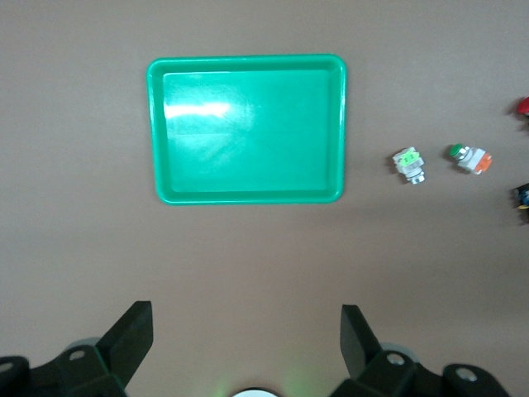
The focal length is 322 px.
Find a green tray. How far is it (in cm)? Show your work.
Location: (248, 197)
Opposite edges: (151, 132), (344, 128)
Size in pixels = √((344 − 151)² + (132 − 128)²) = 193 px
True size ≈ 33.6 cm
Depth = focal length × true size / size in pixels = 322 × 33.6 / 193 = 56.1 cm
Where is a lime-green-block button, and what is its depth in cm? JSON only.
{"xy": [406, 161], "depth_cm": 56.1}
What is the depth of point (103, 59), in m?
0.551
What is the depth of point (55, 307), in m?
0.656
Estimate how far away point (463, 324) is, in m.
0.659
